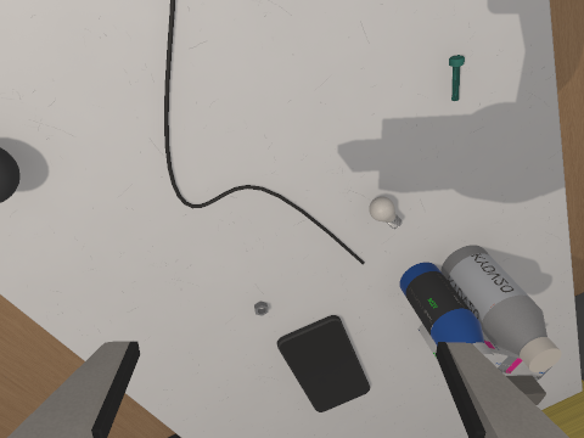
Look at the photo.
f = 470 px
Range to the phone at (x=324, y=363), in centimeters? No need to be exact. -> 54
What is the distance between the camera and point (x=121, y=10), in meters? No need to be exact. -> 0.30
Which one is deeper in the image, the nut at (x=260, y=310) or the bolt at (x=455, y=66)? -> nut
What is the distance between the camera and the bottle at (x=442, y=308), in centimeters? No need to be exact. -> 44
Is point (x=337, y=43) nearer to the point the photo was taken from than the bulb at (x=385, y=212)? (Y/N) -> Y
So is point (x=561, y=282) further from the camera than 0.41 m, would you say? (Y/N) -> Y
